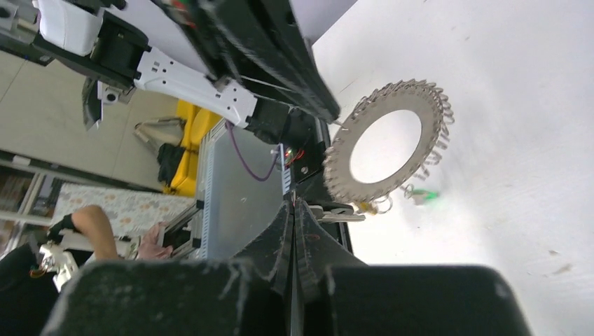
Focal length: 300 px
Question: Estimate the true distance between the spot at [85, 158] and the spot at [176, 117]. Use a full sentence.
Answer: Taking depth into account, the spot at [85, 158] and the spot at [176, 117] are 32.3 in apart.

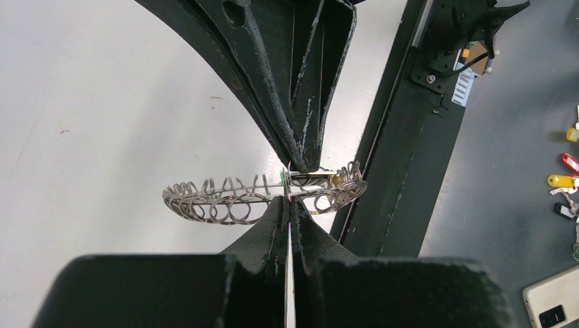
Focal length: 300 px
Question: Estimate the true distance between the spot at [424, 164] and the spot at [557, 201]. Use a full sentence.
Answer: Taking depth into account, the spot at [424, 164] and the spot at [557, 201] are 10.7 in apart.

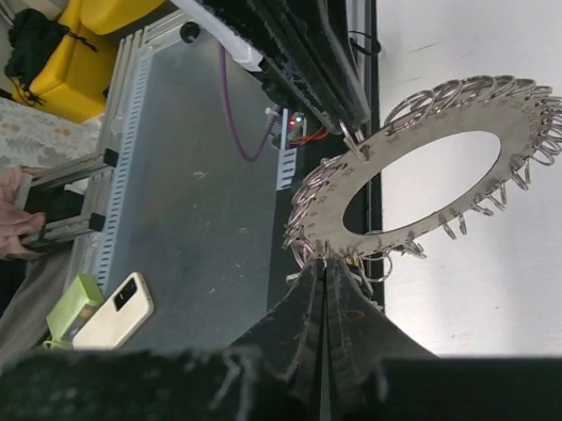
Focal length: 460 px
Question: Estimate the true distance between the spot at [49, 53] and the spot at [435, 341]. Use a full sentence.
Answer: Taking depth into account, the spot at [49, 53] and the spot at [435, 341] are 92.5 in apart.

